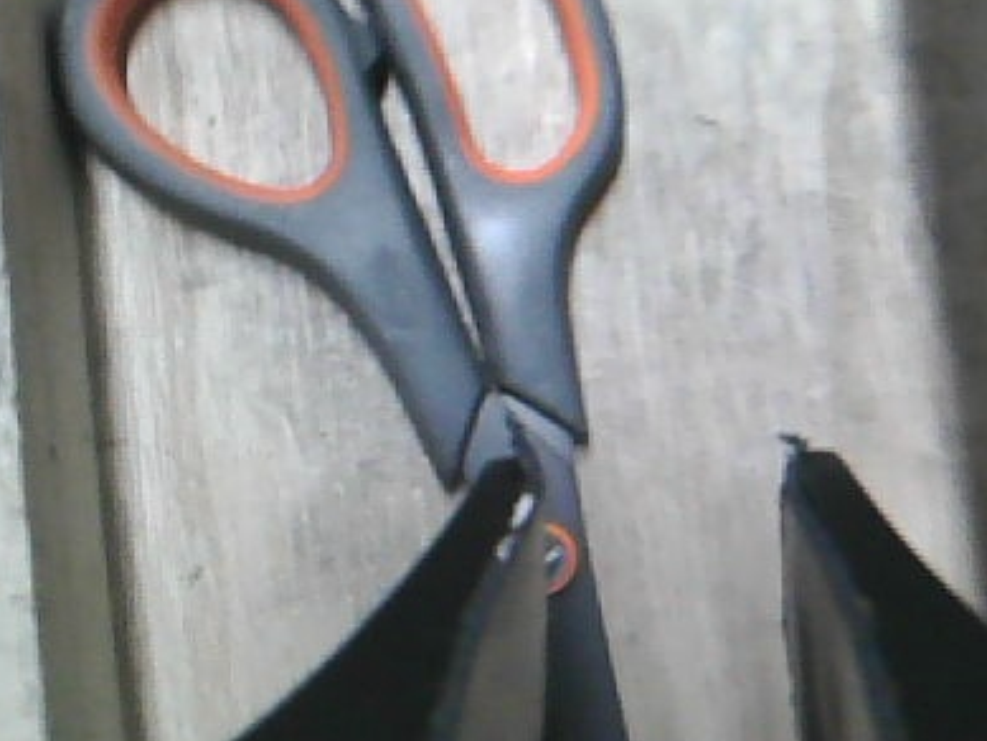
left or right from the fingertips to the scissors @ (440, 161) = Left
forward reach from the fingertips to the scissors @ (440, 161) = 3 inches
